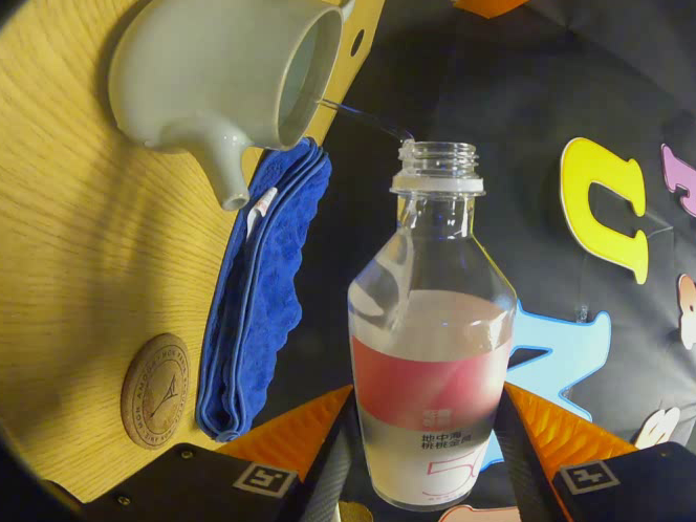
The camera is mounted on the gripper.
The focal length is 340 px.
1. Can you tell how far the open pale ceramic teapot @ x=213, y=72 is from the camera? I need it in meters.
0.077 m
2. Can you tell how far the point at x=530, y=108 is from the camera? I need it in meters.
0.486 m
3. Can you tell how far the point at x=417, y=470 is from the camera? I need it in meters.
0.101 m
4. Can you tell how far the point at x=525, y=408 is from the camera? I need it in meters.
0.098 m
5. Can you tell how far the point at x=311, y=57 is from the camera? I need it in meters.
0.110 m
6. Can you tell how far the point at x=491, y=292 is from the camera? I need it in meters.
0.090 m
